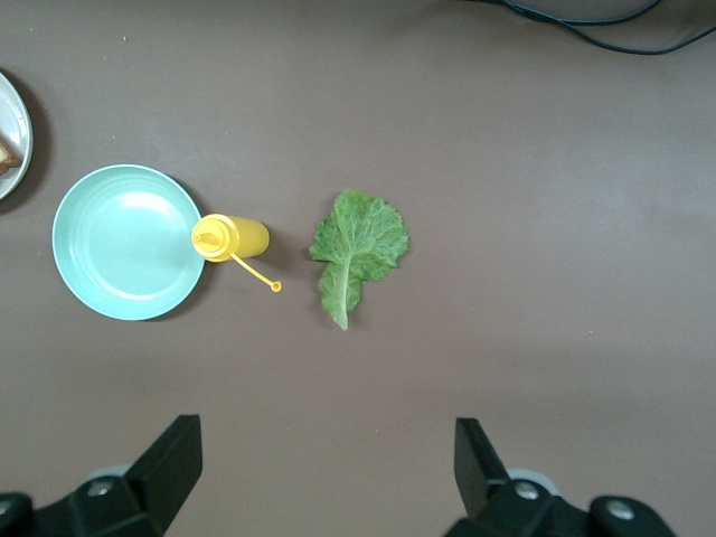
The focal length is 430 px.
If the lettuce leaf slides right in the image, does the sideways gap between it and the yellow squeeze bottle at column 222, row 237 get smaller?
No
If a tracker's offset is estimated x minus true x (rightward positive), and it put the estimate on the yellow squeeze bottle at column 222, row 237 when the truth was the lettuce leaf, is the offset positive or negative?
Negative
